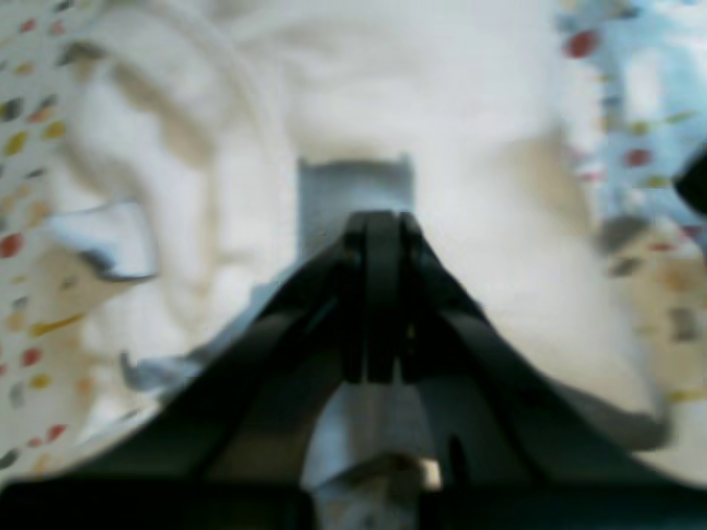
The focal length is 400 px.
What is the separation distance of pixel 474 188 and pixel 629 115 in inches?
2.95

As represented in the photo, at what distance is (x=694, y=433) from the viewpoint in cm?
15.0

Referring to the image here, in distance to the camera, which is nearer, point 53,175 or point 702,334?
point 702,334

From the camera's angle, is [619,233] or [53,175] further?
[53,175]

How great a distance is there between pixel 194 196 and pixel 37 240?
9.6 centimetres

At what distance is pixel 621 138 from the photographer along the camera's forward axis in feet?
0.557

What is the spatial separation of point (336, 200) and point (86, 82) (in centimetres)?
15.9

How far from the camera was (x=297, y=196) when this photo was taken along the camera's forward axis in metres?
0.193

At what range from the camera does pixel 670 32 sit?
171mm

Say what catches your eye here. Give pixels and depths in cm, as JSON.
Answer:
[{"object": "T-shirt", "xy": [462, 110], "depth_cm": 18.6}]

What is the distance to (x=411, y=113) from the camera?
19.1cm

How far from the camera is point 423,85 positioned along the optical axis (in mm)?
191

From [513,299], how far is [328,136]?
4.58 inches

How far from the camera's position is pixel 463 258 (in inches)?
7.05

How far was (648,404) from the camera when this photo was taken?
0.155 meters

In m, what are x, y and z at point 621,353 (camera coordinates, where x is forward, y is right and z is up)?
(0.160, 0.113, -0.037)

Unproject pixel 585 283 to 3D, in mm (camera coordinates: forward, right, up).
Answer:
(167, 101, -8)
